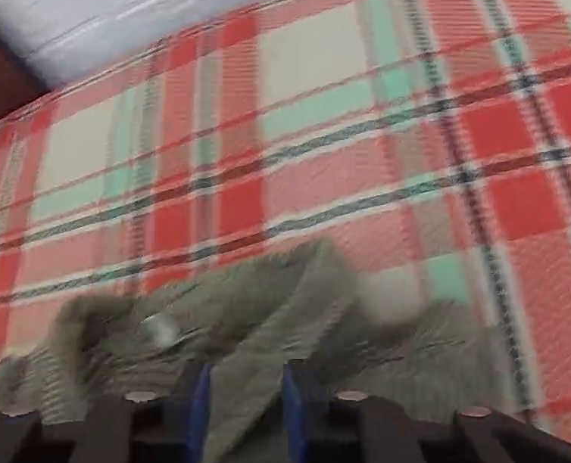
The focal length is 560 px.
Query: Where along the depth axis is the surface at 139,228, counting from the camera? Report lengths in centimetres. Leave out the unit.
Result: 35.9
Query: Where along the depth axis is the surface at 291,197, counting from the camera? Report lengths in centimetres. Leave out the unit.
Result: 31.7
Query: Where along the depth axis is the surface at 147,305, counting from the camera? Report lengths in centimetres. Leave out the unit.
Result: 27.0
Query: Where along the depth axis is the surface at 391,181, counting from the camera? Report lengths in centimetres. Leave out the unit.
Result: 29.3
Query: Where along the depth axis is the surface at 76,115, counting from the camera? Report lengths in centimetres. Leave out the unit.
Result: 45.6
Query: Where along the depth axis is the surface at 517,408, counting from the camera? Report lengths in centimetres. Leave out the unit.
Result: 21.3
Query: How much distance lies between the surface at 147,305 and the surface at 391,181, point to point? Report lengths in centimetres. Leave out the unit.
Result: 13.9
